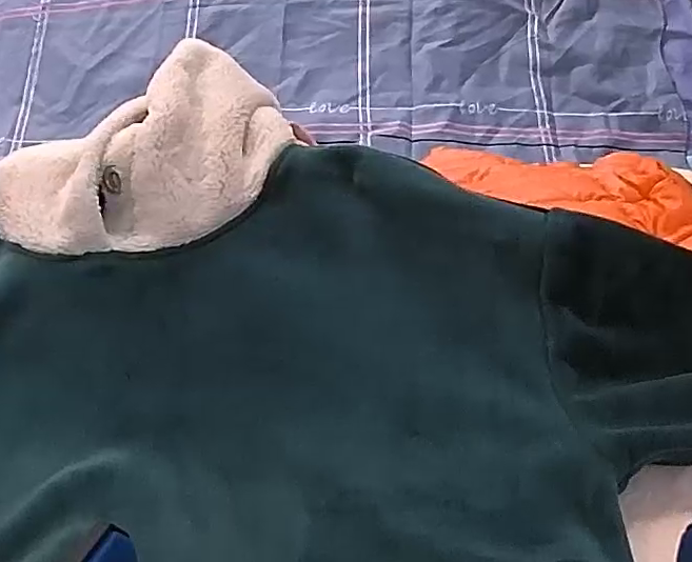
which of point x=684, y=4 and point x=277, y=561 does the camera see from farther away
Point x=684, y=4
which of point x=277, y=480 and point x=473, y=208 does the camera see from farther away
Point x=473, y=208
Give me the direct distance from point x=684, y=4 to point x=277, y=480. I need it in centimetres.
Around 122 centimetres
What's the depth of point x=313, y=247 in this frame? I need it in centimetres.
Around 40 centimetres
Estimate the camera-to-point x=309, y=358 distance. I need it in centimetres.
Around 36 centimetres
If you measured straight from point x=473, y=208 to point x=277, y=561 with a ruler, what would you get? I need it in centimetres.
Around 23 centimetres
